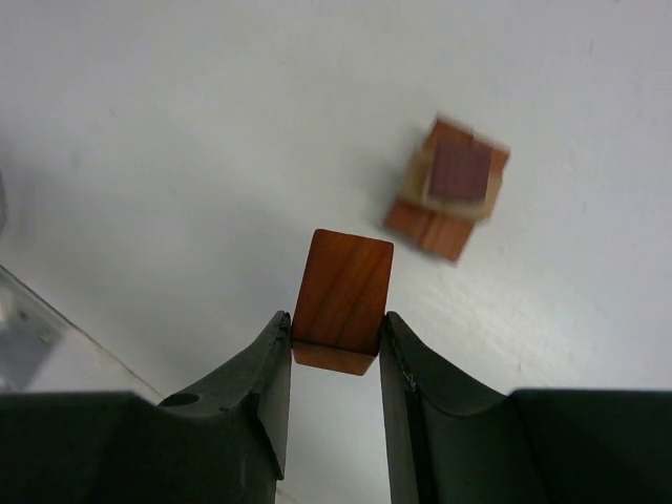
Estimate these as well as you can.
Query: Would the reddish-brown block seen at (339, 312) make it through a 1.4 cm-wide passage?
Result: No.
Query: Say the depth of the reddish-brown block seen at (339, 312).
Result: 13.9 cm.
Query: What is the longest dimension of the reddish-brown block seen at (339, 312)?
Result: I'd say 5.0 cm.
